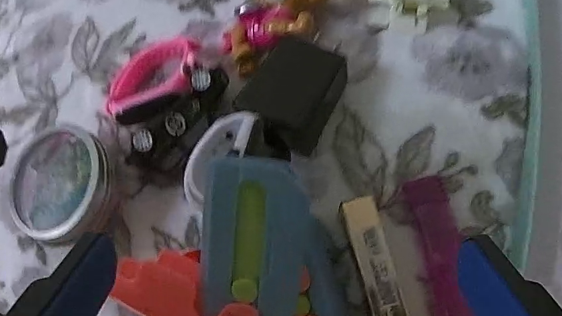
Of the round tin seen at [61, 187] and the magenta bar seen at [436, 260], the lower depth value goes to the magenta bar.
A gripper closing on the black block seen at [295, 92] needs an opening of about 1.8 inches.
